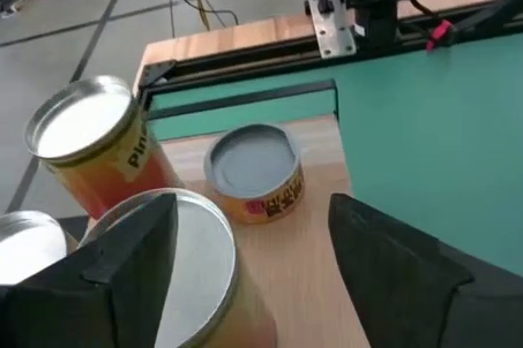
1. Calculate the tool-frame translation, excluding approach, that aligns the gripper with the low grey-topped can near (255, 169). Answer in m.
Go 0.012 m to the right and 0.044 m down.
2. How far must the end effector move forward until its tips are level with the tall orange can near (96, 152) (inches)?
Approx. 3.5 in.
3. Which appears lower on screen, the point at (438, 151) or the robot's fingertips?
The robot's fingertips are lower in the image.
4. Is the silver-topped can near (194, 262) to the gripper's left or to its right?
Left, as far as I can tell.
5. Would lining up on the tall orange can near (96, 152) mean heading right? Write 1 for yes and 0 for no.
0
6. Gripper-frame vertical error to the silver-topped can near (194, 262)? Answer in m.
The up/down offset of the silver-topped can near (194, 262) from the tool axis, in the tool frame, is 0.031 m down.
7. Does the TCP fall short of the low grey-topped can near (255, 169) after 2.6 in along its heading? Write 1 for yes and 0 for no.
1
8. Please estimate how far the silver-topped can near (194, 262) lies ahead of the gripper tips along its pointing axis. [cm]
1.6 cm more.
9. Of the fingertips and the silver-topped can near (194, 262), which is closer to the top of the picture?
The fingertips are closer to the top edge than the silver-topped can near (194, 262).
